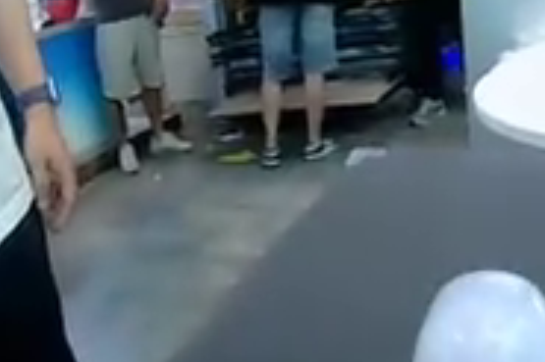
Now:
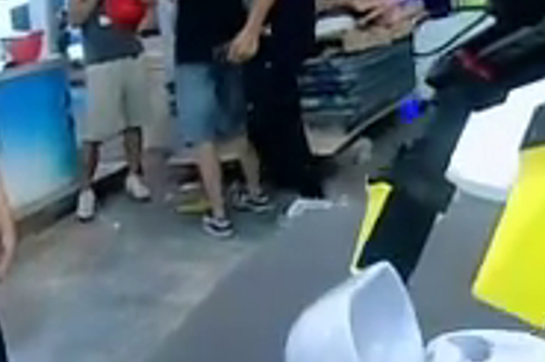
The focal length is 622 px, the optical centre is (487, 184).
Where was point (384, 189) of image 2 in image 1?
moved
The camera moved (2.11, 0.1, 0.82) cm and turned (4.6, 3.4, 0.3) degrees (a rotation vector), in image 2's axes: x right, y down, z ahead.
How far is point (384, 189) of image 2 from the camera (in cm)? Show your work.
In image 1: it moved, so can't triangulate
Estimated depth ≈ 22.4 cm
